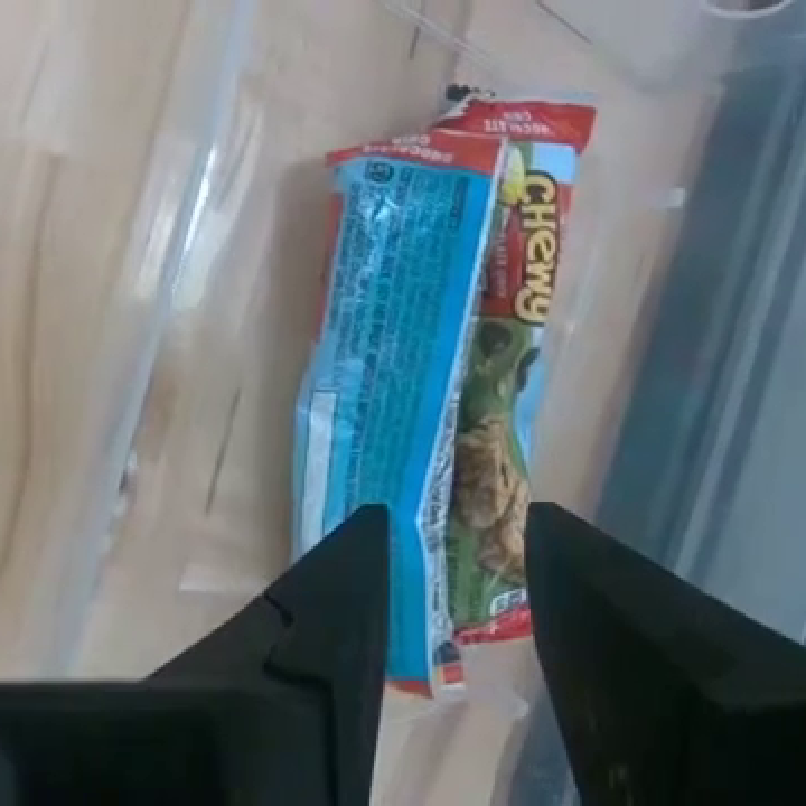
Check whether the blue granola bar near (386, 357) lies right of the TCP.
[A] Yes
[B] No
B
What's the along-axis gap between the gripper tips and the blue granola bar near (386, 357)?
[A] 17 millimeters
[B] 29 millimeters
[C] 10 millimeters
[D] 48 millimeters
D
